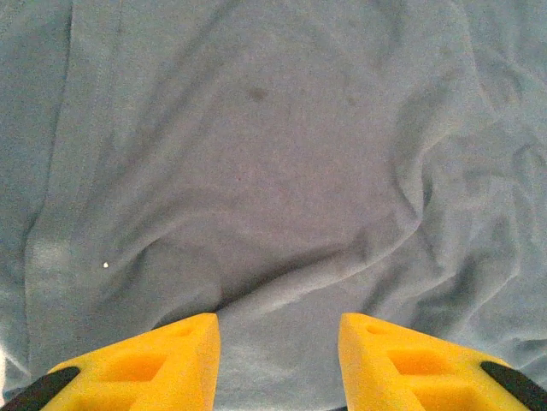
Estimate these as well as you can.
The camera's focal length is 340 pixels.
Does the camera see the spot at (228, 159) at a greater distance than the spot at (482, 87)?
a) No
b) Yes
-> a
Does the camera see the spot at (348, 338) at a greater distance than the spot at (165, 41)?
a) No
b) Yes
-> a
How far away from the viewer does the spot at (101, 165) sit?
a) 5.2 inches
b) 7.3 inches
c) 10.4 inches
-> b
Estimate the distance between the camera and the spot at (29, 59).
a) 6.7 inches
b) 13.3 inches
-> a
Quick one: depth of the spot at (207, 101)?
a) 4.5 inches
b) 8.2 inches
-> b
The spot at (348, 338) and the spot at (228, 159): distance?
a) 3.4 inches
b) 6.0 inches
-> b
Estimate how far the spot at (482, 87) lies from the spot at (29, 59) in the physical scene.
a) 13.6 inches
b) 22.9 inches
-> a
